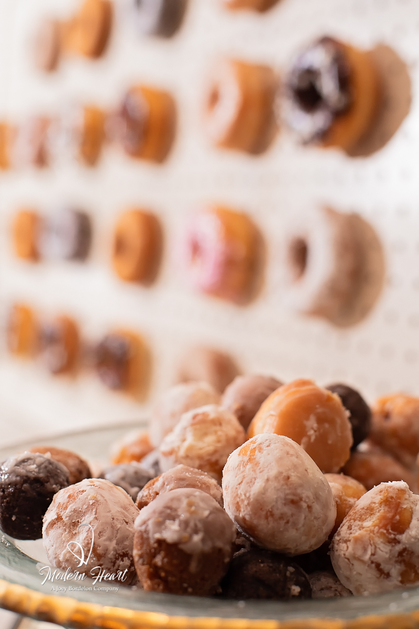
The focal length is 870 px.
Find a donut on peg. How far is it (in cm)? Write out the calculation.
Location: (331, 94)
Opposite edges: (326, 147), (336, 40)
Size in pixels = sqrt((336 - 326)^2 + (147 - 40)^2) = 107 px
Physical size: about 8.2 cm
Depth = focal length * physical size / size in pixels = 870 * 8.2 / 107 = 66.7 cm
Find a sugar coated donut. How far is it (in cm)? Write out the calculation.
Location: (330, 265)
Opposite edges: (312, 208), (350, 323)
Size in pixels = sqrt((350 - 312)^2 + (323 - 208)^2) = 121 px
Physical size: about 9.5 cm
Depth = focal length * physical size / size in pixels = 870 * 9.5 / 121 = 68.3 cm
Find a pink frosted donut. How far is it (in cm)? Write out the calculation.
Location: (221, 253)
Opposite edges: (213, 208), (229, 299)
Size in pixels = sqrt((229 - 213)^2 + (299 - 208)^2) = 92 px
Physical size: about 8.2 cm
Depth = focal length * physical size / size in pixels = 870 * 8.2 / 92 = 77.5 cm
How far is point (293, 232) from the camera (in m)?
0.712
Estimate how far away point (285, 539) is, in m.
0.375
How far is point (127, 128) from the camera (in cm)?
89.5
